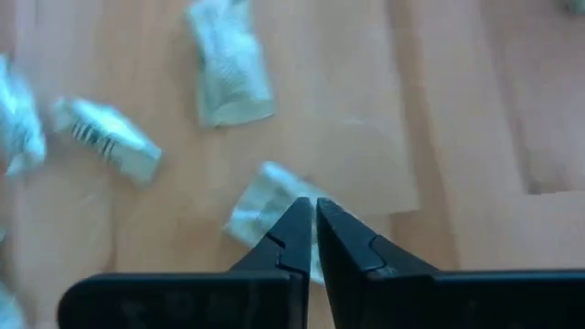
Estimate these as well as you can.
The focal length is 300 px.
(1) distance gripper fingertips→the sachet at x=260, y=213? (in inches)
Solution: About 1.0 inches
